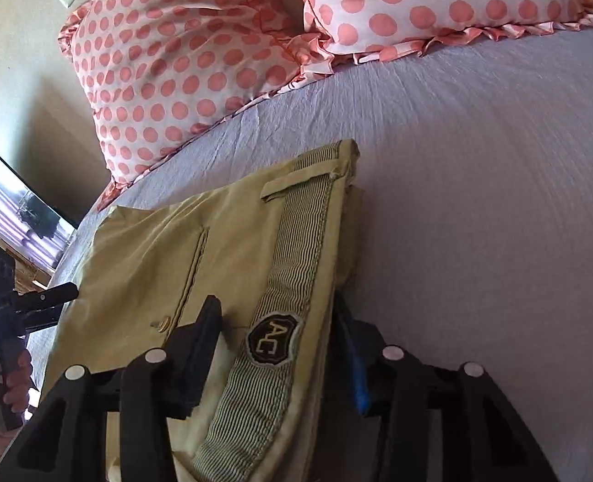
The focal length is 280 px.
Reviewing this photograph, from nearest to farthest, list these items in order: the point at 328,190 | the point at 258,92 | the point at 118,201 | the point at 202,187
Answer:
the point at 328,190 → the point at 202,187 → the point at 258,92 → the point at 118,201

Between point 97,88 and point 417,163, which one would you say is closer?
point 417,163

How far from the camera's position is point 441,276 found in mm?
111

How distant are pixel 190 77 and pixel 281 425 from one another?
1.353 feet

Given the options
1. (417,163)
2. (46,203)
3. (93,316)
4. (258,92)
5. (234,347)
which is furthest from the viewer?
(46,203)

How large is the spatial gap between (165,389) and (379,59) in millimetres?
326

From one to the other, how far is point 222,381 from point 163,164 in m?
0.409

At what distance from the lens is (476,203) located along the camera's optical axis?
11.7cm

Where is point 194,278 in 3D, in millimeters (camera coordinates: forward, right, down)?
(158, -60, 22)

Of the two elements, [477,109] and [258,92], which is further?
[258,92]

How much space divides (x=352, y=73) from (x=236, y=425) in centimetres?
31.8

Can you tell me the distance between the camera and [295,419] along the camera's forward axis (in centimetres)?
7.8

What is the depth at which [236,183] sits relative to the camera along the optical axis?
0.187 m

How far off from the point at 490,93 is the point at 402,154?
0.312 ft

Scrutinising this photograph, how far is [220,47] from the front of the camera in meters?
0.318

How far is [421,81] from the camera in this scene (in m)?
0.196

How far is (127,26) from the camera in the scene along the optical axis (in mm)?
295

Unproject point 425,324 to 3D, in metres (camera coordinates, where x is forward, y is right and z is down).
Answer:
(0.103, 0.053, 0.034)

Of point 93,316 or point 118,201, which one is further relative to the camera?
point 118,201

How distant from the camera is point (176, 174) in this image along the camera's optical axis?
1.144 ft

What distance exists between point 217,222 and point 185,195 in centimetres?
13.9

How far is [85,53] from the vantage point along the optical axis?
0.341 metres

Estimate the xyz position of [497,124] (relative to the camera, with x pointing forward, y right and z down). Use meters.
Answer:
(0.132, 0.129, -0.070)
